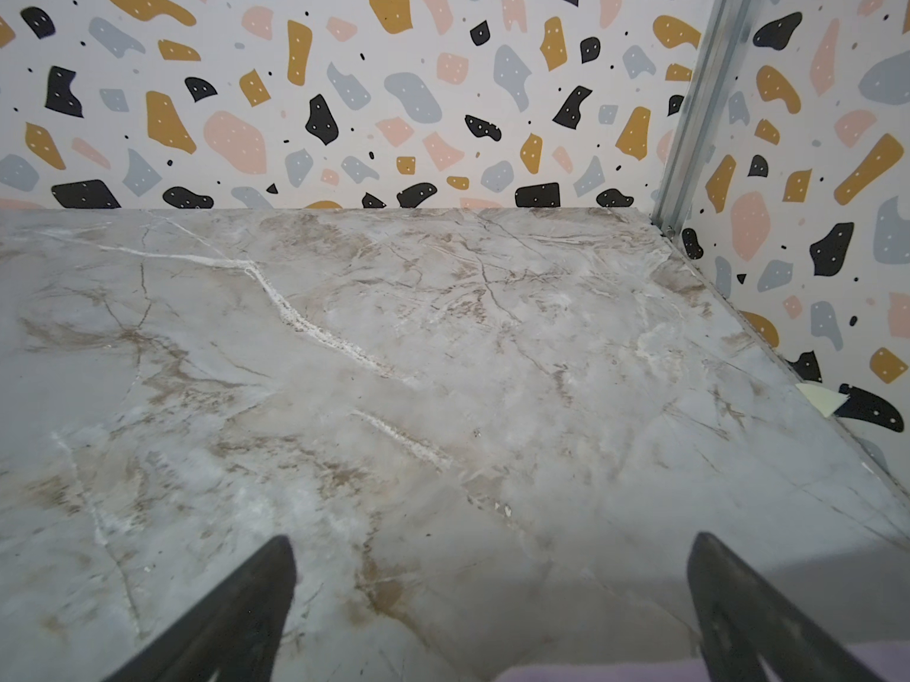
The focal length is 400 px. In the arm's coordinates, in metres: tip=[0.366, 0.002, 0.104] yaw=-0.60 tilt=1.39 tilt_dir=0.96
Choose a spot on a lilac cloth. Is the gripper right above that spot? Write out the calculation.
Lilac cloth: at (906, 660)
Spot straight below the gripper: (476, 679)
Offset right in the image ≈ 0.174 m
Offset up in the image ≈ 0.006 m
Image right, in the arm's axes = (cos(yaw), sin(yaw)) = (cos(-0.60), sin(-0.60)) = (0.825, -0.565)
Image up, in the arm's axes = (-sin(yaw), cos(yaw)) = (0.565, 0.825)
Move = offset right * image right + offset up * image up = 0.174 * (0.825, -0.565) + 0.006 * (0.565, 0.825) = (0.147, -0.093) m
New position = tip + move = (0.366, 0.002) + (0.147, -0.093) = (0.513, -0.091) m
Length of the move = sqrt(0.147^2 + (-0.093)^2) = 0.174 m
Lined up (within 0.02 m)? 0.174 >= 0.02, so no
